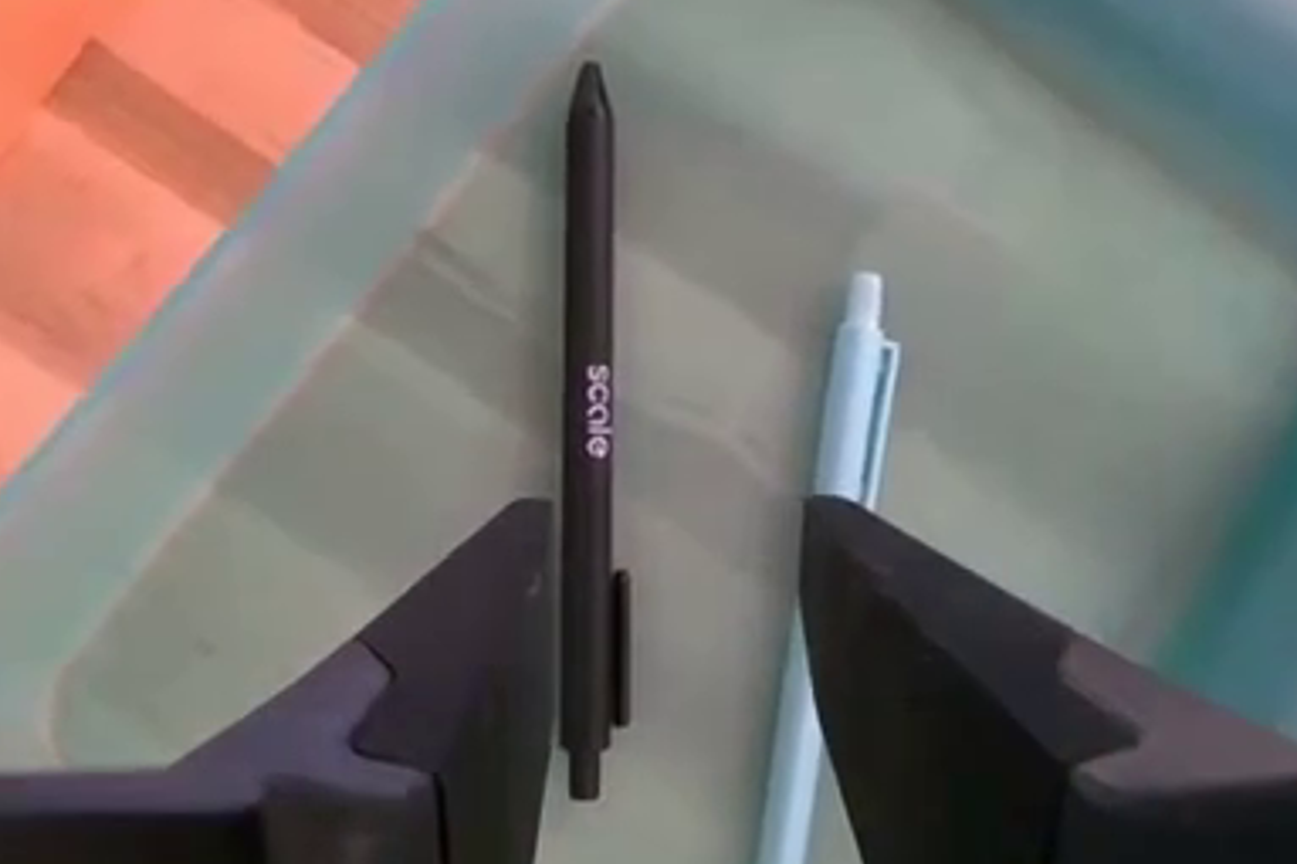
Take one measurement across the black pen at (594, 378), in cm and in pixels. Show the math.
Physical size ≈ 14.8 cm
Edges: (594, 66), (594, 797)
Size in the image = 797 - 66 = 731 px
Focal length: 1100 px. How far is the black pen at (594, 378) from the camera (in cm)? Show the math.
Distance = focal length · physical size / size in the image = 1100 · 14.8 / 731 = 22.3 cm
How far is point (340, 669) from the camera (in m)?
0.069
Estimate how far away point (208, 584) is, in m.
0.217
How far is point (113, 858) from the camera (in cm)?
3.5
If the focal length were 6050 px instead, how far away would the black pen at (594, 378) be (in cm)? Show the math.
Distance = focal length · physical size / size in the image = 6050 · 14.8 / 731 = 122.5 cm
